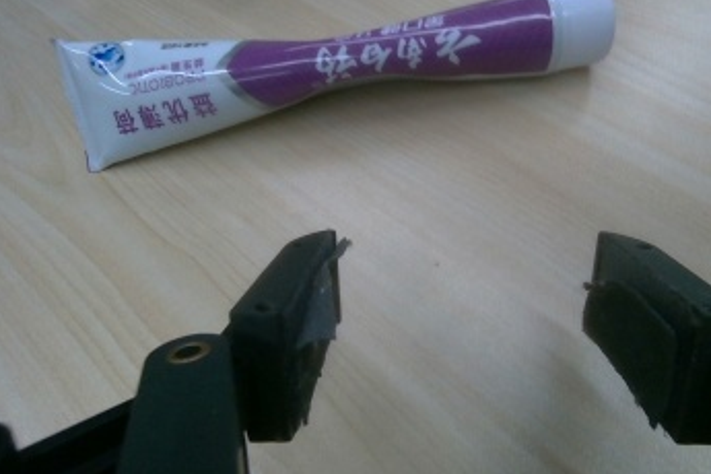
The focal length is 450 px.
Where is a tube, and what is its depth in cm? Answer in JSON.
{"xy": [159, 91], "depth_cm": 14.9}
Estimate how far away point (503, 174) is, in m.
0.150
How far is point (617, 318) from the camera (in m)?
0.085
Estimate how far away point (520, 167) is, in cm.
15.1
